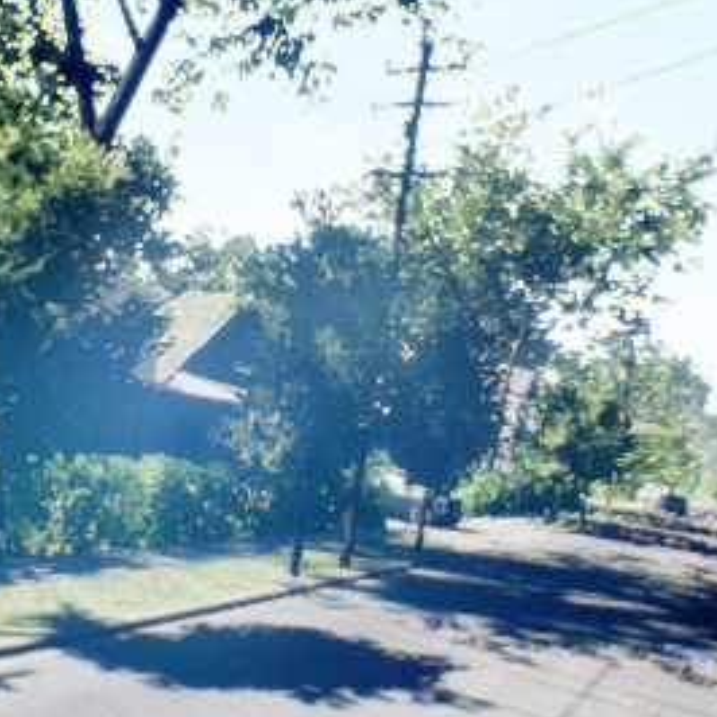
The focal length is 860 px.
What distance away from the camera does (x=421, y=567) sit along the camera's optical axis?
22.0m

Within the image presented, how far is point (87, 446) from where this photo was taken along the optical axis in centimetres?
2982

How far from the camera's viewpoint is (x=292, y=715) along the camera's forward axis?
382 inches

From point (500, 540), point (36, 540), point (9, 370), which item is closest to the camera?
point (9, 370)

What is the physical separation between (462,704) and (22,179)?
27.8ft

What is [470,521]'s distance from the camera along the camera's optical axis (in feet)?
118

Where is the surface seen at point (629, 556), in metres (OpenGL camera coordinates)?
(9.84, -7.34, -33.37)

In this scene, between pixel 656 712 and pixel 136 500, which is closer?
pixel 656 712

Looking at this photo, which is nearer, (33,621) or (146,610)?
(33,621)

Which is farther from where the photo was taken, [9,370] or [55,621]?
[55,621]

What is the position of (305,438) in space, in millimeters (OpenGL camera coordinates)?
(-1064, -1506, -16327)

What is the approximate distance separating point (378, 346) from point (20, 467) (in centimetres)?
915

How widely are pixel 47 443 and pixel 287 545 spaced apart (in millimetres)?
11148

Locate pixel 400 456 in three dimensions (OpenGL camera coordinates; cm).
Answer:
(105, -274, -2435)

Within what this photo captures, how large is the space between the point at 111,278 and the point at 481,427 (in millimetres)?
20274

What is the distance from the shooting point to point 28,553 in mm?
14949

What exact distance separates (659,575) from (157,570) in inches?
765

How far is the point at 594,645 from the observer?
54.0 ft

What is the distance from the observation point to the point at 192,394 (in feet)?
115

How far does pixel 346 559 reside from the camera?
63.3 feet

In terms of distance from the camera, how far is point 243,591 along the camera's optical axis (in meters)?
15.0

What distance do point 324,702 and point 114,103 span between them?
13645 millimetres

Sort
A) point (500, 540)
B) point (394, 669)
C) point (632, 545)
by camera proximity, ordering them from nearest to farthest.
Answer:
point (394, 669) < point (500, 540) < point (632, 545)
